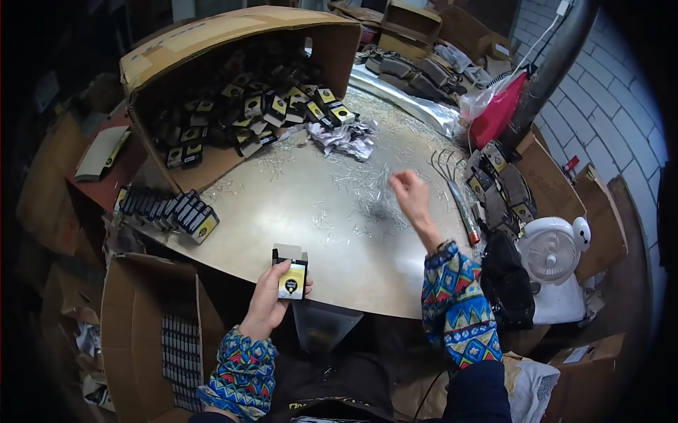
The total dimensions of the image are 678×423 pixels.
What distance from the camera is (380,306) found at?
41.2cm

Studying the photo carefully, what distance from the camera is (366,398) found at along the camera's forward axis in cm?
41.4

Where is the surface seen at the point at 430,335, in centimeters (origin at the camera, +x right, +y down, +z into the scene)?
(17.0, 22.8, 34.7)

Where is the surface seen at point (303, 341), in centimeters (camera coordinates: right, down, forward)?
(-8.6, 28.0, 42.9)

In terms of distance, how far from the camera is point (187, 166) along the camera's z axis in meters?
0.454

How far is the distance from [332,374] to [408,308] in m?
0.335

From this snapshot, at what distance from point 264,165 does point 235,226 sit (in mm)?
176

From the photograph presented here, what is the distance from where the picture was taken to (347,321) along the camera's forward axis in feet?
1.368

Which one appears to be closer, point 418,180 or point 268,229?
point 418,180

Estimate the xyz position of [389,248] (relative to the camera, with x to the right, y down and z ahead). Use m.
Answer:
(0.107, 0.070, 0.476)

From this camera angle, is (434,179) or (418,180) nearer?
(418,180)

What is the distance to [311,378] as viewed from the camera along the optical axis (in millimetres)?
477

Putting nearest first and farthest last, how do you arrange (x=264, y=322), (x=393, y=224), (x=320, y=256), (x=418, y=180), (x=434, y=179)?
1. (x=264, y=322)
2. (x=418, y=180)
3. (x=320, y=256)
4. (x=393, y=224)
5. (x=434, y=179)

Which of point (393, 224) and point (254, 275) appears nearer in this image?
point (254, 275)

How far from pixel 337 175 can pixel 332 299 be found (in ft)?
0.991

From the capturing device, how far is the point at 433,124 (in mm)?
728

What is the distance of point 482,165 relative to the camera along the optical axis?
1.912ft

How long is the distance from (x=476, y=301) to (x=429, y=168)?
0.450 metres

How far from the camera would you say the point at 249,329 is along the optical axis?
0.950ft

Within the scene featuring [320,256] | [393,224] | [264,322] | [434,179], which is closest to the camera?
[264,322]

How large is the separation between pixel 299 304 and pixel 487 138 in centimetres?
75.4

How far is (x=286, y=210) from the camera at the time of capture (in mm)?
475

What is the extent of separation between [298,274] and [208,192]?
1.001 feet
